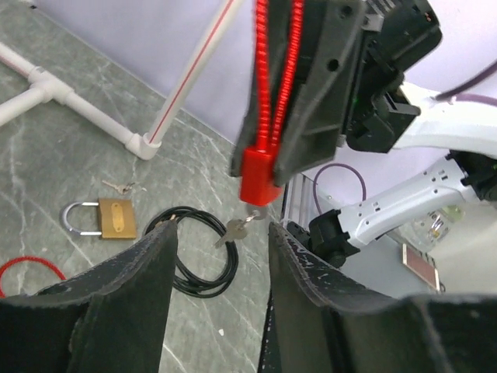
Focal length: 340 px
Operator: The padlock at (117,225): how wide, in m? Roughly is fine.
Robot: 0.05
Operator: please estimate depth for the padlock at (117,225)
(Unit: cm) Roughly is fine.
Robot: 49
